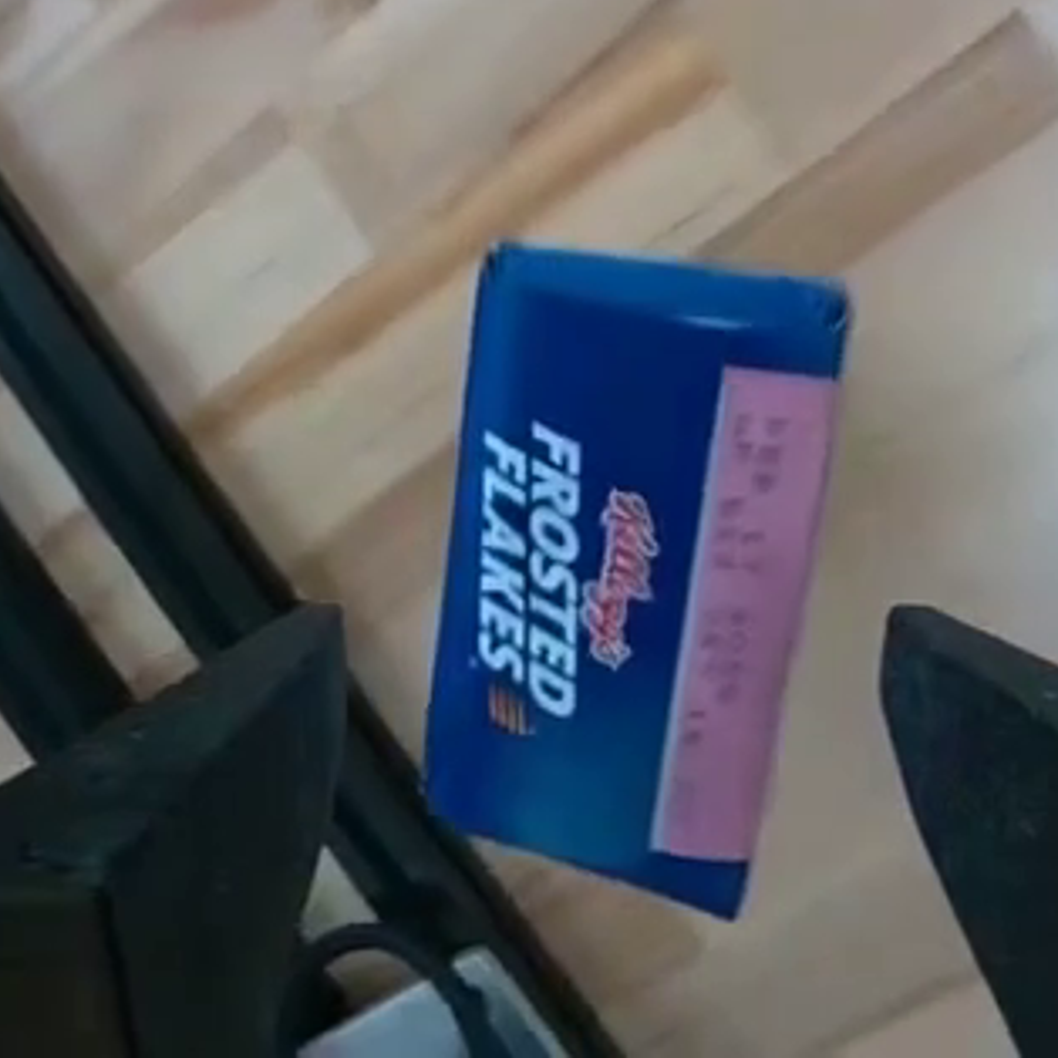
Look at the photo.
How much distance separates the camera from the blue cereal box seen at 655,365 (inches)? I'd say 4.8 in.
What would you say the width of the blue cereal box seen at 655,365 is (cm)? Around 4.2 cm across.
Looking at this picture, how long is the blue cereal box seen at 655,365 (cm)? It measures roughly 7.3 cm.
